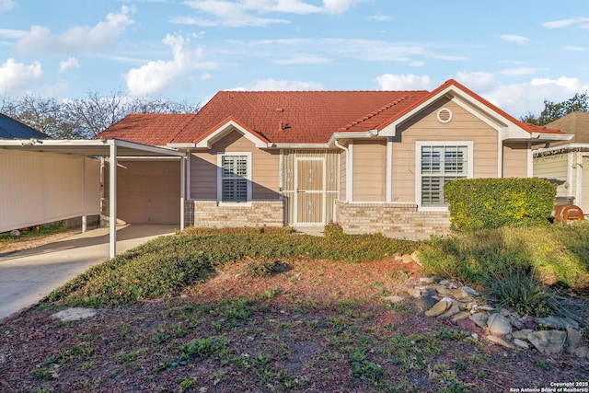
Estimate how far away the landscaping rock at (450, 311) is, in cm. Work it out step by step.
Opposite edges: (442, 318), (459, 302)
Actual size ≈ 27.4 cm
Size in the image = sqrt((459 - 442)^2 + (318 - 302)^2) = 23 px
Focal length ≈ 370 px
Distance from the camera = focal length * actual size / size in the image = 370 * 27.4 / 23 = 440.8 cm
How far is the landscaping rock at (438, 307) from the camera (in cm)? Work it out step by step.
Opposite edges: (428, 317), (450, 298)
Actual size ≈ 34.8 cm
Size in the image = sqrt((450 - 428)^2 + (317 - 298)^2) = 29 px
Distance from the camera = focal length * actual size / size in the image = 370 * 34.8 / 29 = 444.0 cm
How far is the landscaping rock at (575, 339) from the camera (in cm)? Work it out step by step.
Opposite edges: (571, 327), (572, 351)
Actual size ≈ 23.4 cm
Size in the image = sqrt((572 - 571)^2 + (351 - 327)^2) = 24 px
Distance from the camera = focal length * actual size / size in the image = 370 * 23.4 / 24 = 360.8 cm
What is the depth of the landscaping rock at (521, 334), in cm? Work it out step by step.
Opposite edges: (512, 336), (534, 330)
Actual size ≈ 23.5 cm
Size in the image = sqrt((534 - 512)^2 + (336 - 330)^2) = 23 px
Distance from the camera = focal length * actual size / size in the image = 370 * 23.5 / 23 = 378.0 cm
